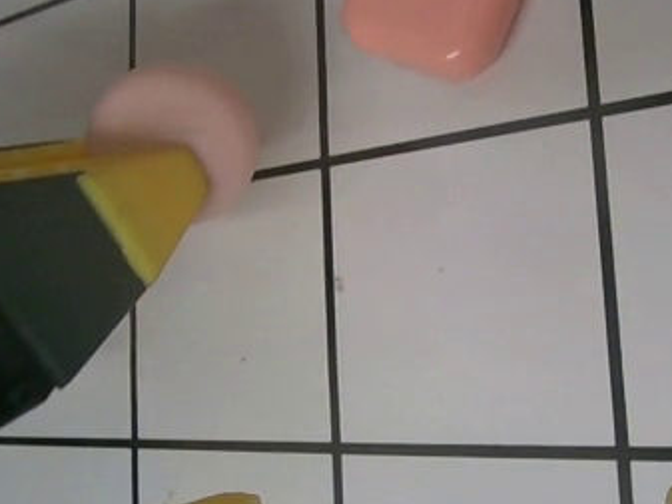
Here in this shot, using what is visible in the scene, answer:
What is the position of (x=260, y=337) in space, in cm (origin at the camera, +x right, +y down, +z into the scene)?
(-2.7, 3.1, 29.6)

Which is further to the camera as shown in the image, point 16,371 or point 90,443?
point 90,443

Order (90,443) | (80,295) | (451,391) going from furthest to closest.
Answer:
(90,443) → (451,391) → (80,295)

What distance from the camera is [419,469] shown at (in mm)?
253

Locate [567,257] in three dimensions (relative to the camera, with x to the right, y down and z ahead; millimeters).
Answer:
(69, 2, 229)

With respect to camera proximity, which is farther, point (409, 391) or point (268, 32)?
point (268, 32)

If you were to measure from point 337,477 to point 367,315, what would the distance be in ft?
0.18

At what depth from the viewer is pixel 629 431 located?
21.4 centimetres

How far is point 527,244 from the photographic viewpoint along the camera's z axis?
0.24m

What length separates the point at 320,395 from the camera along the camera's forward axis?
278mm

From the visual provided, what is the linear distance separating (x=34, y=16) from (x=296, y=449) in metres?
0.25

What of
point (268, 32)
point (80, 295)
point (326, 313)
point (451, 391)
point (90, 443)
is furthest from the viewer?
point (90, 443)

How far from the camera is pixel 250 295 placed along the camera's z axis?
0.987 ft

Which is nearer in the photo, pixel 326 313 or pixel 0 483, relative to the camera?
pixel 326 313

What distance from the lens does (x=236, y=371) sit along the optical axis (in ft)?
0.99

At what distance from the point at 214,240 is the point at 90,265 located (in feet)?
0.33

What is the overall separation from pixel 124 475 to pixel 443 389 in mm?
152

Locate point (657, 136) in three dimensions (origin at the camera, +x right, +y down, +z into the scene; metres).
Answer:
(0.092, -0.033, 0.215)

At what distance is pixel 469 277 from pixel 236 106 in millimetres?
91

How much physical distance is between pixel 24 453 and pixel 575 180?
27.5cm

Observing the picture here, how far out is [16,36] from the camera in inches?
15.72

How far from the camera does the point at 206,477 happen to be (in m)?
0.31

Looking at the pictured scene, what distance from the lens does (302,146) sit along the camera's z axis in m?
0.29
